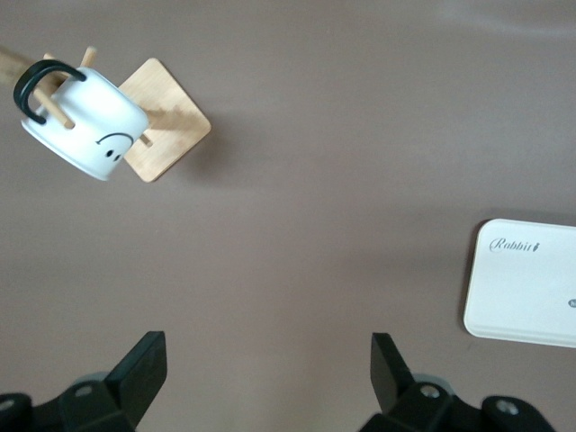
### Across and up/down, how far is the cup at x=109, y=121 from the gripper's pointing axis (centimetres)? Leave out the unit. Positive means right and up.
(-17.0, 14.4)

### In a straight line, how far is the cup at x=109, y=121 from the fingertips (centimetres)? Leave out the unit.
29.3

